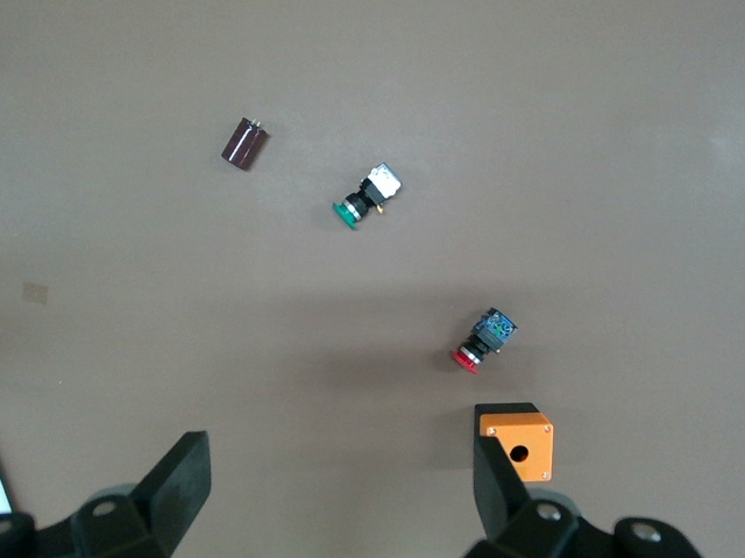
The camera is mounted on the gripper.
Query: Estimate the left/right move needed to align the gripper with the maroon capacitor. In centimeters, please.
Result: left 13.6
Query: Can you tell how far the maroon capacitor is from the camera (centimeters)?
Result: 50.4
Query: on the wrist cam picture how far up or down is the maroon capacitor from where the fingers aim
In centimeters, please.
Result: up 16.5
